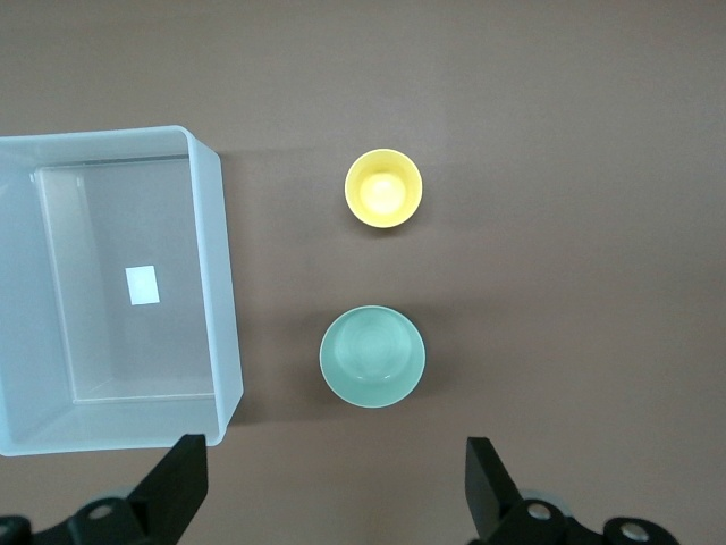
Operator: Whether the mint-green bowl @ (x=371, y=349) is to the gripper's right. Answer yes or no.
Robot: Yes.
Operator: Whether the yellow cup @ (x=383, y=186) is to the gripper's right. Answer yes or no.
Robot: Yes.
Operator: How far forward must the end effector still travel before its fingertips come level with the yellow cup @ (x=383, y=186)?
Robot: That'd be 35.6 cm.
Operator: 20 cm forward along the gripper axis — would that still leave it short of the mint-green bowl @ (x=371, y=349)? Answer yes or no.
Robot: Yes.
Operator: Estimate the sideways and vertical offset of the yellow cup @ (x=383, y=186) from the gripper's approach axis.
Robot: The sideways and vertical offset from the gripper's axis to the yellow cup @ (x=383, y=186) is 3.0 cm to the right and 13.6 cm up.
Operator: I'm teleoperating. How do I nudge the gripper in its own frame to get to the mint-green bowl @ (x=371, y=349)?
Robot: It's 1.6 cm to the right, 6.0 cm down and 37.7 cm forward in the gripper's frame.
